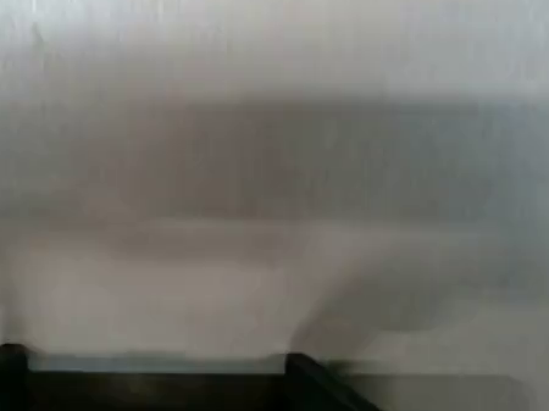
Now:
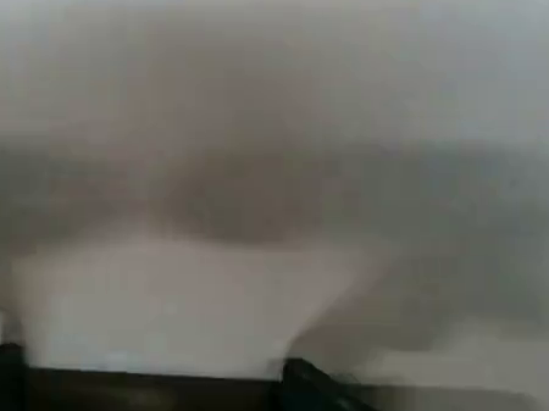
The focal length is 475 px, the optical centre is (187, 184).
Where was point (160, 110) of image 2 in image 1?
out of view
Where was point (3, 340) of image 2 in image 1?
on the gripper
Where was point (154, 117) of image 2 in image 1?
out of view
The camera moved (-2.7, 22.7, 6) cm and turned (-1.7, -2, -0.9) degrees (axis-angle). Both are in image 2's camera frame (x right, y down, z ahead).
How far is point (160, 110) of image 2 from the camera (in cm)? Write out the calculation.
In image 1: out of view, so can't triangulate
Depth by eye ≈ 11.5 cm
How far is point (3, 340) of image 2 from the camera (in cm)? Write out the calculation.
In image 1: it moves with the camera, so can't triangulate
Depth by eye ≈ 13.4 cm
